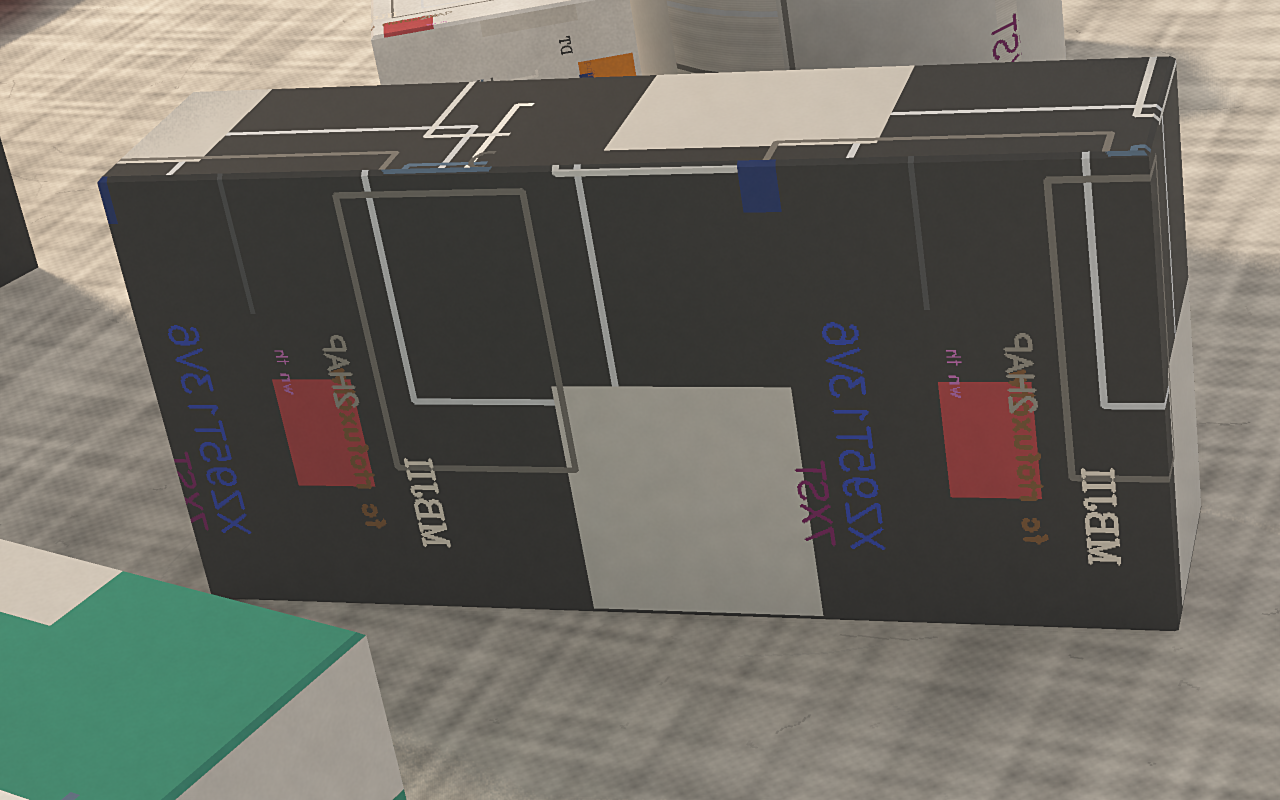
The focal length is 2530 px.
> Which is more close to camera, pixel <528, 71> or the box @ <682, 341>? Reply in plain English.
Closer: the box @ <682, 341>
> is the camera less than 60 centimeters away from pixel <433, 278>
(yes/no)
yes
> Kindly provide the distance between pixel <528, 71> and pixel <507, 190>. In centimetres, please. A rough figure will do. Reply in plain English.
It's about 21 centimeters.
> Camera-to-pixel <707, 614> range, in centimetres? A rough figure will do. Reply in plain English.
45 centimeters.
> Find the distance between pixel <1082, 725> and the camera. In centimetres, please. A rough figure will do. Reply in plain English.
Pixel <1082, 725> sits about 41 centimeters away.
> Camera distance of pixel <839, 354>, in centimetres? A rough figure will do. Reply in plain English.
Its depth is about 42 centimeters.
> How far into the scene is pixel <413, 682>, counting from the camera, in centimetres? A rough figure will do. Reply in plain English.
Depth: 45 centimeters.
